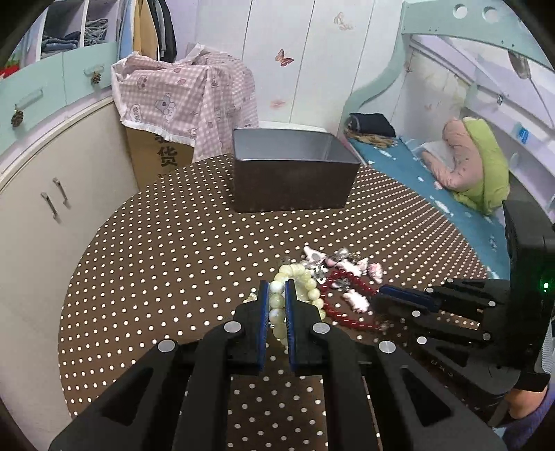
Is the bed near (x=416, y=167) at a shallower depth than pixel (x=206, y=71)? no
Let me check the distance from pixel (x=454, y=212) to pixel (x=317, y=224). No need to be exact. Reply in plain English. Close to 45 inches.
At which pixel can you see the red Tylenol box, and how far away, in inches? The camera can't see the red Tylenol box from here.
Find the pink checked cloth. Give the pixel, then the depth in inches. (x=184, y=93), 24 inches
